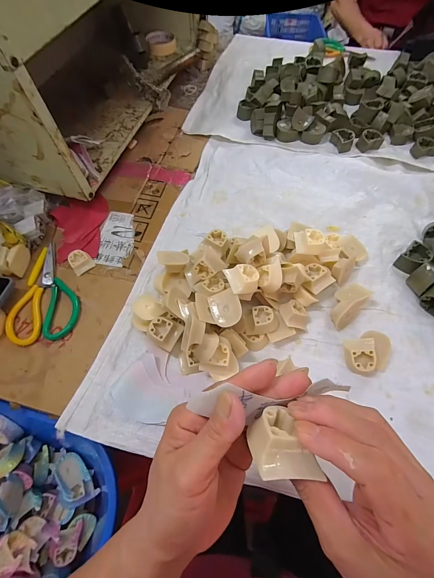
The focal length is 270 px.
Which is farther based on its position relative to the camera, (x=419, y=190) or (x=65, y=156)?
(x=419, y=190)

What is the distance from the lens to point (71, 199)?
53.3 centimetres

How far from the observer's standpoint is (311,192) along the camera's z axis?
549mm

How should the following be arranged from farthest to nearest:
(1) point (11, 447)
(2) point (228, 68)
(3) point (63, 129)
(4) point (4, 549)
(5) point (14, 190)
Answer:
(2) point (228, 68) → (3) point (63, 129) → (5) point (14, 190) → (1) point (11, 447) → (4) point (4, 549)

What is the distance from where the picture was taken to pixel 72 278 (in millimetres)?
473

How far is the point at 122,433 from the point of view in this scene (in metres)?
0.356

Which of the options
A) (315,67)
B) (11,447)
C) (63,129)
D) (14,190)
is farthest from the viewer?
(315,67)

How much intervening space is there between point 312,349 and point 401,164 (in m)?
0.469

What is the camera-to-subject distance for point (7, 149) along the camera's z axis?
1.473ft

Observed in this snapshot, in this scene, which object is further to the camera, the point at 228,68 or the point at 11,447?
the point at 228,68

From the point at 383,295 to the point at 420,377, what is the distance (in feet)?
0.425

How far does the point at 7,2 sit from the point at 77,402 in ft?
1.566

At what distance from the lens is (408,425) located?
347 millimetres

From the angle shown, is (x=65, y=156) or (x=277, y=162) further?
(x=277, y=162)

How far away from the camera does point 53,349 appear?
1.348ft

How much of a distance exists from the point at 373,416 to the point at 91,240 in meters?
0.504

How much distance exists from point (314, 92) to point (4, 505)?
0.991m

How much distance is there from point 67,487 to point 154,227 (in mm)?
457

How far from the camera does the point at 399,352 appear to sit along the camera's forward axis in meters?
0.397

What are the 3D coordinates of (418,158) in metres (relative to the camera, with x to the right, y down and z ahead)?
(0.438, -0.285, 0.590)

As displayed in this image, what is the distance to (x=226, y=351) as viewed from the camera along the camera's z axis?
36.3 cm

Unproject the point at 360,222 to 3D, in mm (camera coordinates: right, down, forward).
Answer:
(273, -126, 514)

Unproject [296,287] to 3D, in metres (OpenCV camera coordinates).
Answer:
(0.117, -0.002, 0.398)
